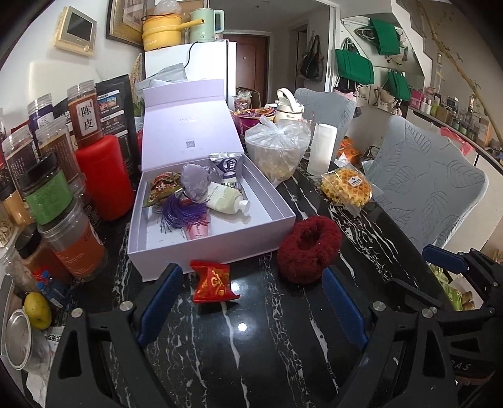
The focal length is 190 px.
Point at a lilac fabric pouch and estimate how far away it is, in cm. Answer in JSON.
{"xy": [196, 182], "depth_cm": 30.6}
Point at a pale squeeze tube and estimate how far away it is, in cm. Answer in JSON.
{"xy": [228, 202], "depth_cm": 31.8}
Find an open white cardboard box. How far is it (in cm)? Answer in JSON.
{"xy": [216, 242], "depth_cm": 22.7}
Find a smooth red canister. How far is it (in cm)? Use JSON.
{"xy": [103, 175], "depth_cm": 26.0}
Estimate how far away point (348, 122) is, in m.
0.599
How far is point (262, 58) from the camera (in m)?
2.935
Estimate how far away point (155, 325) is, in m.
0.070
